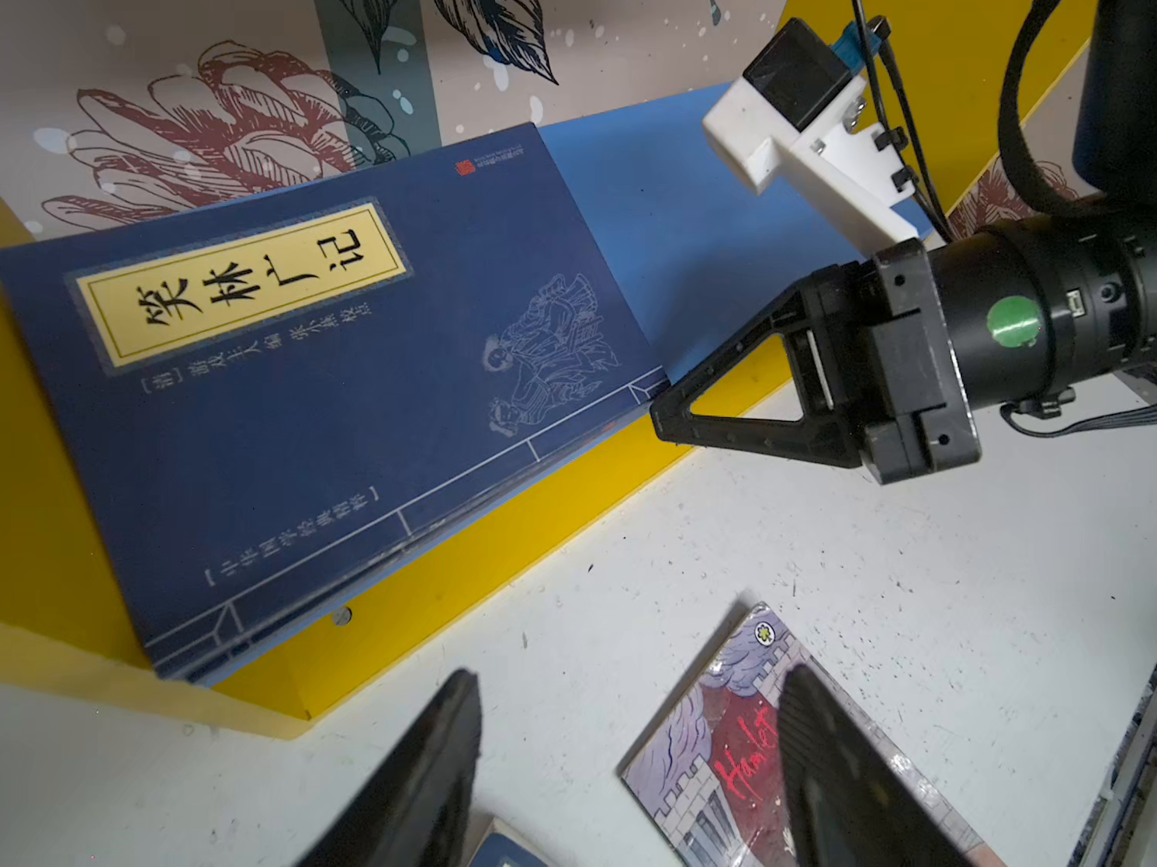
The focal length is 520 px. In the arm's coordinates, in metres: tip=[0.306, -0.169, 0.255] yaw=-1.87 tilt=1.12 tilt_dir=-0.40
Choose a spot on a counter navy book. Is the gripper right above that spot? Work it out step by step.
Counter navy book: pixel (323, 360)
Where the gripper would land: (535, 774)
Gap right in the picture ≈ -0.095 m
Gap up in the picture ≈ 0.102 m
Picture right, in the arm's axes = (cos(yaw), sin(yaw)) = (cos(-1.87), sin(-1.87)) = (-0.295, -0.956)
Picture up, in the arm's axes = (-sin(yaw), cos(yaw)) = (0.956, -0.295)
Move = gap right · picture right + gap up · picture up = -0.095 · (-0.295, -0.956) + 0.102 · (0.956, -0.295) = (0.126, 0.061) m
Goal = tip + move = (0.306, -0.169) + (0.126, 0.061) = (0.432, -0.108) m
Distance to move = √(0.126² + 0.061²) = 0.140 m
Lined up (within 0.02 m)? 0.140 ≥ 0.02, so no
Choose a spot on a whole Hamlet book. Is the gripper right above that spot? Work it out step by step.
Whole Hamlet book: pixel (701, 775)
Where the gripper would land: (535, 774)
Gap right in the picture ≈ 0.092 m
Gap up in the picture ≈ 0.000 m
Picture right, in the arm's axes = (cos(yaw), sin(yaw)) = (cos(-1.87), sin(-1.87)) = (-0.295, -0.956)
Picture up, in the arm's axes = (-sin(yaw), cos(yaw)) = (0.956, -0.295)
Move = gap right · picture right + gap up · picture up = 0.092 · (-0.295, -0.956) + 0.000 · (0.956, -0.295) = (-0.027, -0.088) m
Goal = tip + move = (0.306, -0.169) + (-0.027, -0.088) = (0.279, -0.257) m
Distance to move = √((-0.027)² + (-0.088)²) = 0.092 m
Lined up (within 0.02 m)? 0.092 ≥ 0.02, so no
